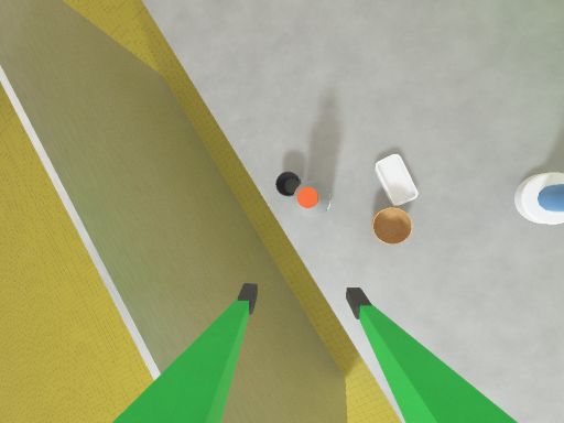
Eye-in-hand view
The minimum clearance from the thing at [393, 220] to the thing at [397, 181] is 1.0 cm.
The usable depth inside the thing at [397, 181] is 1.3 cm.
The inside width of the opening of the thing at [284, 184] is 4.7 cm.
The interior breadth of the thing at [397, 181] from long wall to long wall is 4.2 cm.
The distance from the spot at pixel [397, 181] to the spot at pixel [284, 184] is 23.0 cm.
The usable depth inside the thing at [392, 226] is 4.6 cm.
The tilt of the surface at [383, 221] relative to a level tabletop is 0 deg.
